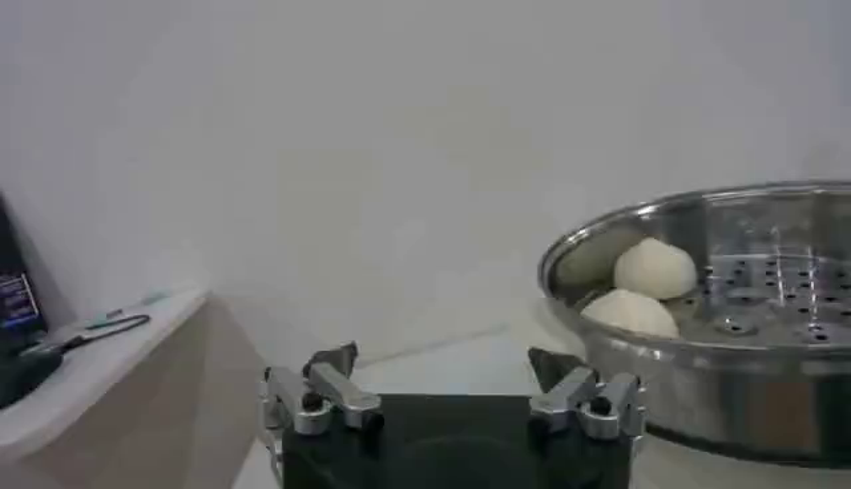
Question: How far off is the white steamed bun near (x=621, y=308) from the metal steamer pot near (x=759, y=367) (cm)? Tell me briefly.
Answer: Roughly 12 centimetres in a straight line.

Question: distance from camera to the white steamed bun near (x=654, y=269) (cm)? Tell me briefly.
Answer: Depth: 42 centimetres.

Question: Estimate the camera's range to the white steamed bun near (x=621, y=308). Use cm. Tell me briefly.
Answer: Around 34 centimetres.

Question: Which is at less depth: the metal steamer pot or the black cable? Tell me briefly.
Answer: Going with the metal steamer pot.

